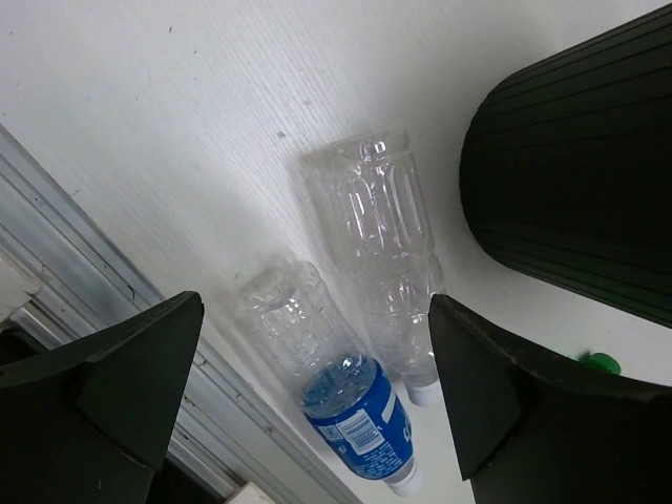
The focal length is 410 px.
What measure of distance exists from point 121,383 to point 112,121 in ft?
0.695

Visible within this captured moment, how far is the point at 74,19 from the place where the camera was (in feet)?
0.780

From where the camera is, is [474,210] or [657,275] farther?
[474,210]

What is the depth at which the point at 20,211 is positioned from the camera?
0.247 meters

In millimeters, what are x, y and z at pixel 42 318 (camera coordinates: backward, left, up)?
(-260, 182, -40)

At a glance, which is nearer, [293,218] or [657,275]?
[657,275]

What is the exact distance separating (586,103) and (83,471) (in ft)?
0.908

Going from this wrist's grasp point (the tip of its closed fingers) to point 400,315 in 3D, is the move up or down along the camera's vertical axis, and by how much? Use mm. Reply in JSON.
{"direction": "down", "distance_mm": 25}

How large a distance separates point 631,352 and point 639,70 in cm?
36.4

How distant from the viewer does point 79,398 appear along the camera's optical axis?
0.262 ft

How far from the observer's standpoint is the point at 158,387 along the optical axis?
0.379 feet

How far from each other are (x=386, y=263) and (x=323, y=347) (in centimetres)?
9.0

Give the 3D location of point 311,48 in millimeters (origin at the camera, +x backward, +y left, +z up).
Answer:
(-285, 12, 144)

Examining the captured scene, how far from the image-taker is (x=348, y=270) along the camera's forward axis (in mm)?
309

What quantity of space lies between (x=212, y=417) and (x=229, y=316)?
79mm

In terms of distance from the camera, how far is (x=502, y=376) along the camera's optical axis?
0.281 ft

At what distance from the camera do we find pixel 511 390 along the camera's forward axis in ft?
0.266

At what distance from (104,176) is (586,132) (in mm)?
285

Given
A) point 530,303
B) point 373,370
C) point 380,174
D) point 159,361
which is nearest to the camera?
point 159,361

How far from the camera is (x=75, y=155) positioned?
9.82 inches

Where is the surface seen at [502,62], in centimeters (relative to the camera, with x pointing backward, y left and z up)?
(-33.6, -14.3, 15.9)

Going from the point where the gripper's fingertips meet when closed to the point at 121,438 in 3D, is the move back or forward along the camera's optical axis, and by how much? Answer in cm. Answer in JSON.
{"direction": "back", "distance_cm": 5.4}

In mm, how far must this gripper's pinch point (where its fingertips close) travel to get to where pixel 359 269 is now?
148

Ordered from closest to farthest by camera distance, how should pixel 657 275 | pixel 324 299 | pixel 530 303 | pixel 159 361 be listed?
1. pixel 159 361
2. pixel 657 275
3. pixel 324 299
4. pixel 530 303

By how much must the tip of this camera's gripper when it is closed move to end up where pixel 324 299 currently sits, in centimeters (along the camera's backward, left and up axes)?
(-16.7, -0.3, -1.7)

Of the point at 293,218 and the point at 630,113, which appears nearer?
the point at 630,113

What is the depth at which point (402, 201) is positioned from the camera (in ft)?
0.880
